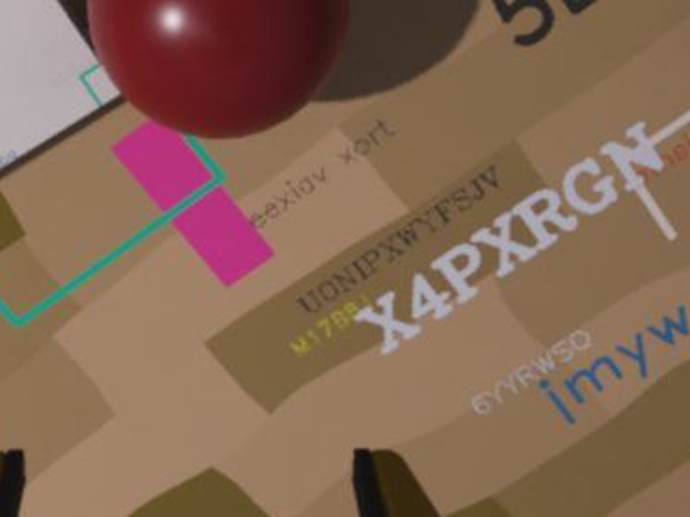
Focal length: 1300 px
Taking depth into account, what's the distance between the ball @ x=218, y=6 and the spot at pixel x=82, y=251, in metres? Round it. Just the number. 0.12
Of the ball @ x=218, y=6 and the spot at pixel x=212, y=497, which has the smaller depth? ball @ x=218, y=6
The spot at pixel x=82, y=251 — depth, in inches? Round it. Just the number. 15
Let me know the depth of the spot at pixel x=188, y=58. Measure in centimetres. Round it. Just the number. 30
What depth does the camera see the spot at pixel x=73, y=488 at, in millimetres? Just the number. 419
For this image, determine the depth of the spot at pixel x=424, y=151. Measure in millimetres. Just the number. 388
